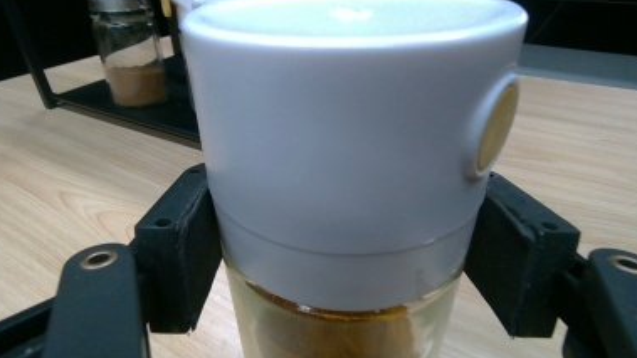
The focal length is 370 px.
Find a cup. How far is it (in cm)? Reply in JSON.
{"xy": [353, 79], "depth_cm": 4.4}
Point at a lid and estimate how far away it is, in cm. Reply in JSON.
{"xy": [123, 0], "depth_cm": 31.4}
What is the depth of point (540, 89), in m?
0.42
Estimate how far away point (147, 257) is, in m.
0.07
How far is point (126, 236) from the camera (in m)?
0.21
